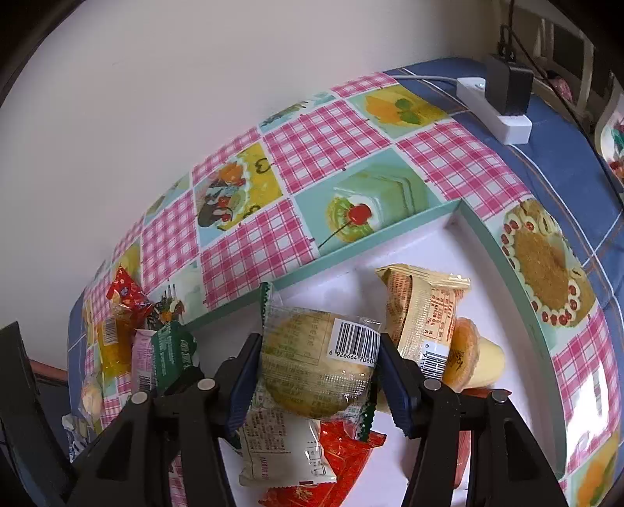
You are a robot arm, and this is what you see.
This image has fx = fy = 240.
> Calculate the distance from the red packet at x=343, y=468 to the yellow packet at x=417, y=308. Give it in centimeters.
That's roughly 11.8cm.
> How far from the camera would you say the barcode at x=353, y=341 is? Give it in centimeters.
Around 10.0cm.
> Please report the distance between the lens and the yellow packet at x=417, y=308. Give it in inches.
It's about 4.6in away.
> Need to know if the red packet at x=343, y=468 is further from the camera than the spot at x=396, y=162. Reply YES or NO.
NO
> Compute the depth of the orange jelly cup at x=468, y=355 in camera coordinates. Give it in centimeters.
Depth: 10.4cm.
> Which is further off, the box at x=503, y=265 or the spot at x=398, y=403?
Farther: the box at x=503, y=265
